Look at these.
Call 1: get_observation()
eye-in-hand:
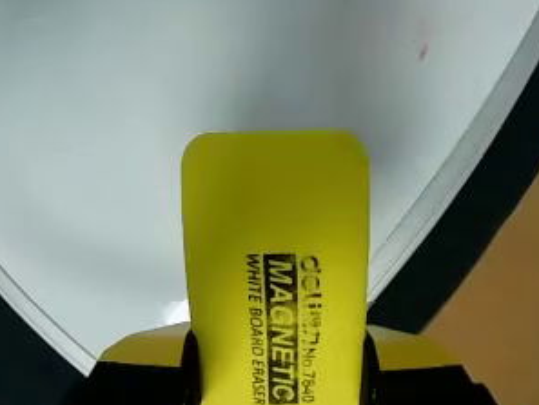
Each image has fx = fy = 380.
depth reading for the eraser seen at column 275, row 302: 9.0 cm
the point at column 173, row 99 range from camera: 19.3 cm
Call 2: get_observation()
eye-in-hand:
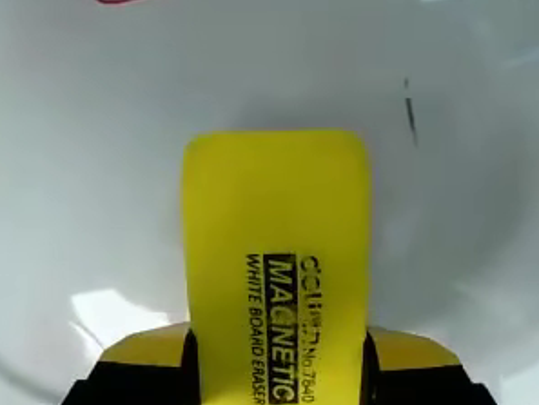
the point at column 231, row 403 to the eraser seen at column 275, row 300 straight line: 3.3 cm
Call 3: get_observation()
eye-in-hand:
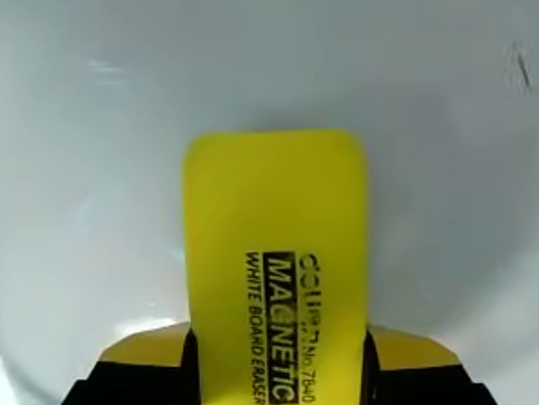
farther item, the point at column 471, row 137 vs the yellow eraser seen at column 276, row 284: The point at column 471, row 137
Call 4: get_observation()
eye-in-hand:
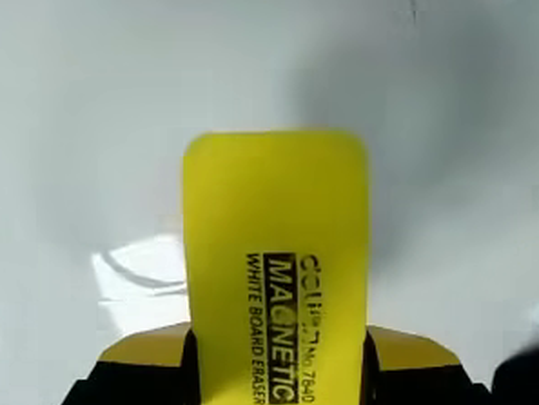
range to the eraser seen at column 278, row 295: 9.2 cm
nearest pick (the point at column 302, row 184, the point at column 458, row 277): The point at column 302, row 184
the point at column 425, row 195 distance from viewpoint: 19.3 cm
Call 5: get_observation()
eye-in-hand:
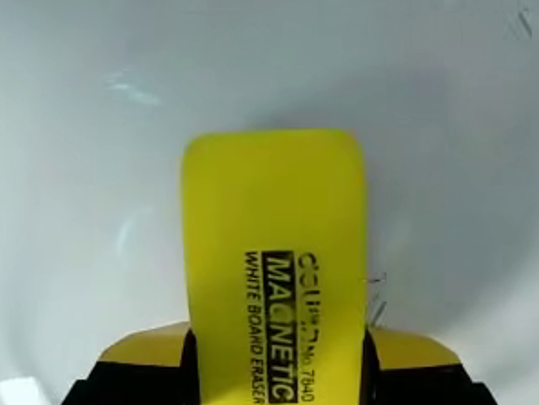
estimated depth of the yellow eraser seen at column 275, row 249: 9.2 cm
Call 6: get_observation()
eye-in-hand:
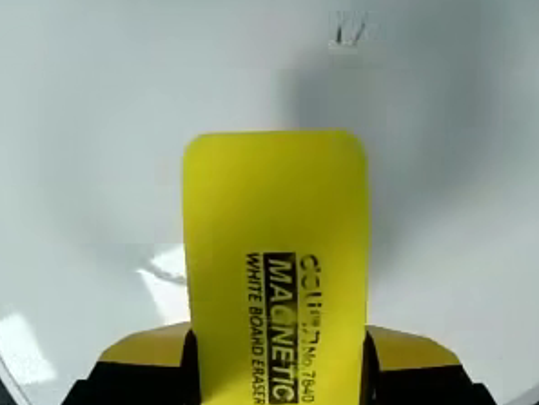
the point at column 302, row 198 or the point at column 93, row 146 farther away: The point at column 93, row 146
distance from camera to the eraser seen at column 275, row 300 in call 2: 9.1 cm
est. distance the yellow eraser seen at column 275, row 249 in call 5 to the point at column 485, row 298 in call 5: 8.0 cm
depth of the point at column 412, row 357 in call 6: 8.3 cm
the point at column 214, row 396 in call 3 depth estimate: 9.2 cm
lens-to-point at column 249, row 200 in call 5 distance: 9.2 cm
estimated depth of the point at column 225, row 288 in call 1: 9.1 cm
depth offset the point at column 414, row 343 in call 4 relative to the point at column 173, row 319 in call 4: -11.8 cm
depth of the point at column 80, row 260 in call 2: 12.9 cm
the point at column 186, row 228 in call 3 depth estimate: 9.2 cm
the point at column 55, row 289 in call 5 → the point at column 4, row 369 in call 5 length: 7.0 cm
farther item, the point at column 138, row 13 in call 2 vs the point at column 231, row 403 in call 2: The point at column 138, row 13 in call 2
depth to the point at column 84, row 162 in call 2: 12.8 cm
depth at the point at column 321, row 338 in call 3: 9.1 cm
